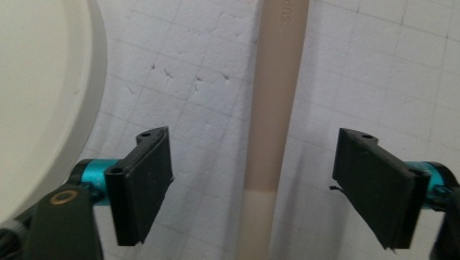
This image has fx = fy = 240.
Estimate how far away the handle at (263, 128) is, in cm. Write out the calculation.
Real size ≈ 1.5 cm
Edge pixels: (249, 127), (288, 132)
Size in pixels = sqrt((288 - 249)^2 + (132 - 127)^2) = 39 px
Depth = focal length * real size / size in pixels = 240 * 1.5 / 39 = 9.2 cm
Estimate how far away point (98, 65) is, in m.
0.118
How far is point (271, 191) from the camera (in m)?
0.084
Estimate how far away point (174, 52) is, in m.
0.125
